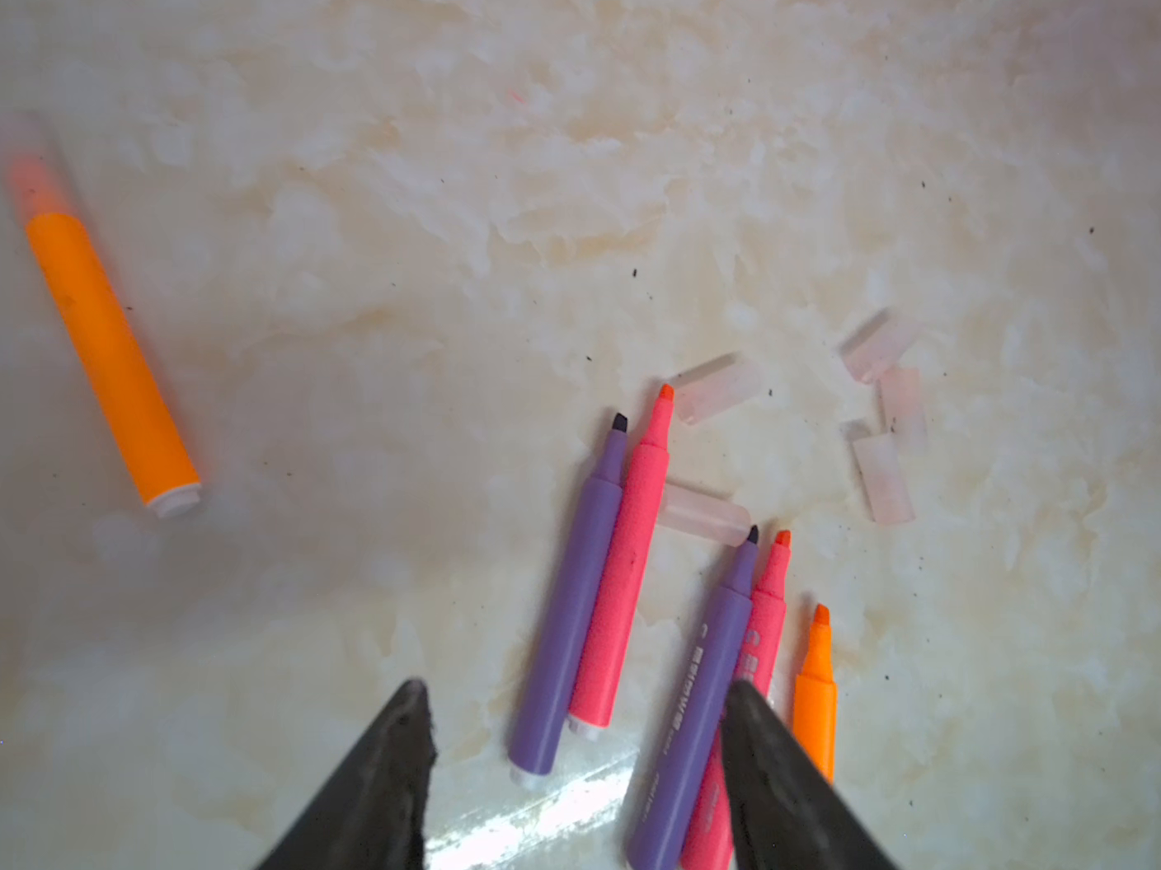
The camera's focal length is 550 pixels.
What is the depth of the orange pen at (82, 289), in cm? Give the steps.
Real size ≈ 14.5 cm
Edge pixels: (5, 115), (182, 512)
Size in the image = √((182 - 5)² + (512 - 115)²) = 435 px
Distance from the camera = focal length · real size / size in the image = 550 · 14.5 / 435 = 18.3 cm
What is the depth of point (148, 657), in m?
0.173
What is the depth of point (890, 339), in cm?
25.8
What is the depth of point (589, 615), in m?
0.199
